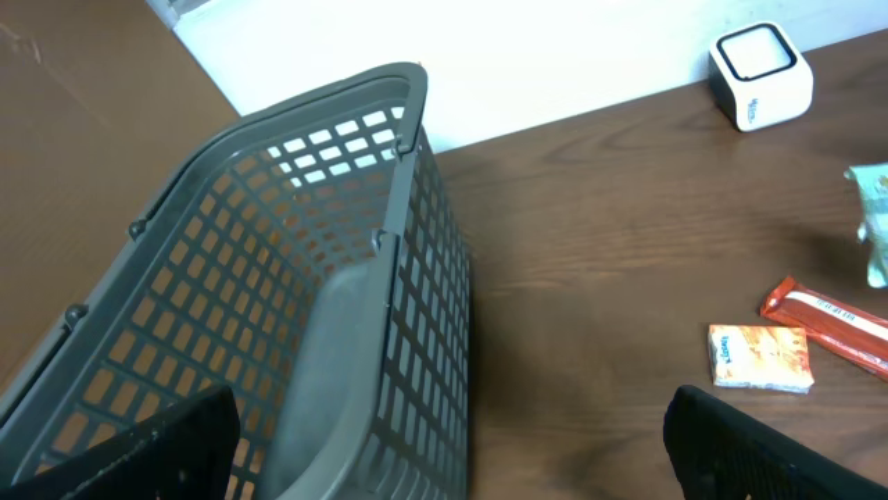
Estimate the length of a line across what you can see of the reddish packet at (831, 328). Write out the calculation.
Real size ≈ 4.0 cm
Endpoints: (823, 345), (844, 305)
Apparent size = √((844 − 823)² + (345 − 305)²) = 45 px
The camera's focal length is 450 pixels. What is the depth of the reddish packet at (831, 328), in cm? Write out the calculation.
Depth = focal length × real size ÷ apparent size = 450 × 4.0 ÷ 45 = 40.0 cm
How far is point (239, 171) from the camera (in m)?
0.528
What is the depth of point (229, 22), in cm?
68.5
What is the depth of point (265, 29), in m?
0.690
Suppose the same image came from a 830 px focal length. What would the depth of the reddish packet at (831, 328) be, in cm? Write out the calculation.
Depth = focal length × real size ÷ apparent size = 830 × 4.0 ÷ 45 = 73.8 cm
